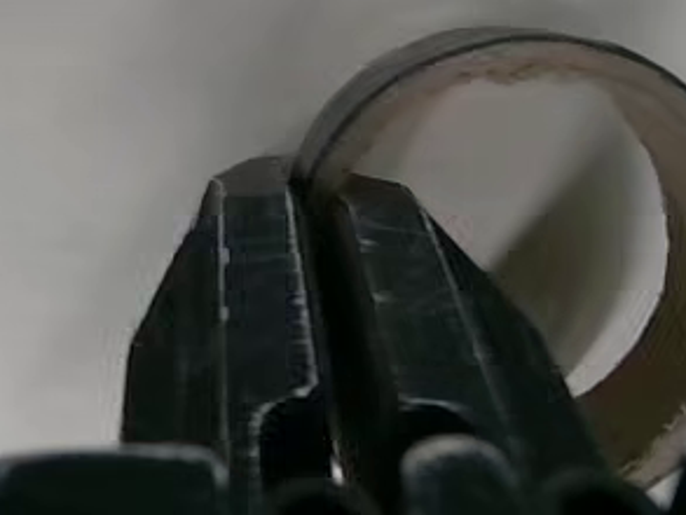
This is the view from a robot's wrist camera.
Locate the tape roll with one point.
Answer:
column 680, row 202
Please tell me the depth of the surface at column 572, row 15 as seen from the camera.
Answer:
About 11.3 centimeters.
please estimate depth for the surface at column 371, row 36
Answer:
About 10.8 centimeters.
